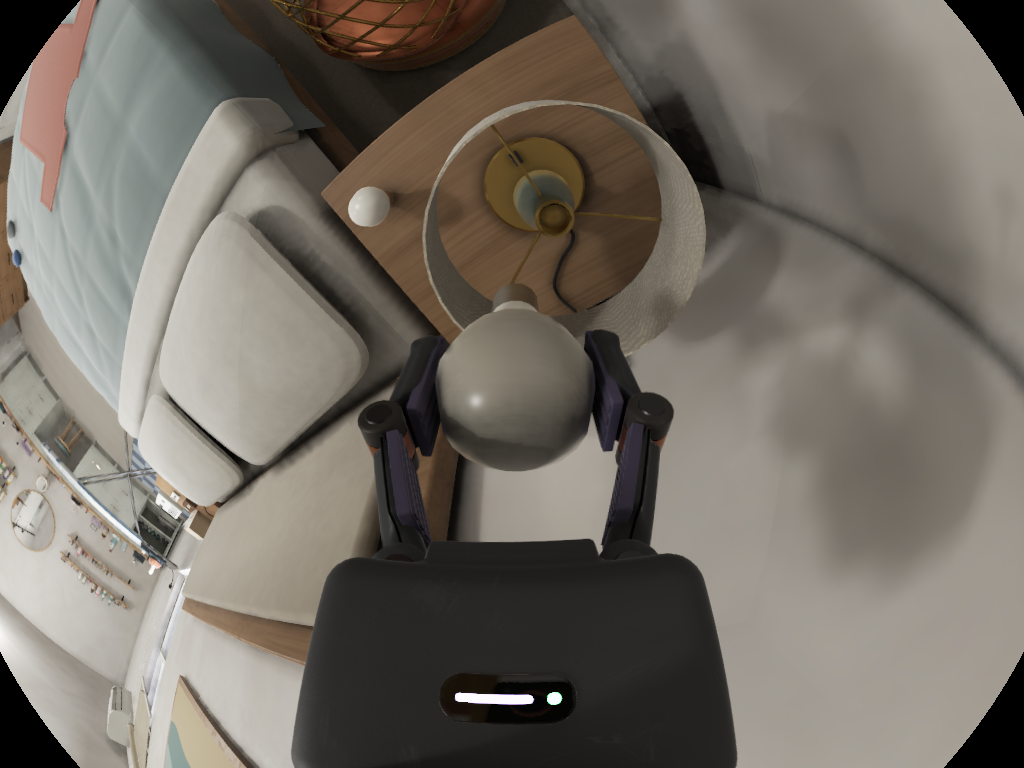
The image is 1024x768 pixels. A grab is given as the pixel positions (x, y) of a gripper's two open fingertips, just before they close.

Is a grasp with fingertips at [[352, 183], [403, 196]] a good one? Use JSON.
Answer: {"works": false, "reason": "slips"}

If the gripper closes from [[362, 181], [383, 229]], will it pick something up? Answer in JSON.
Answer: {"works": true}

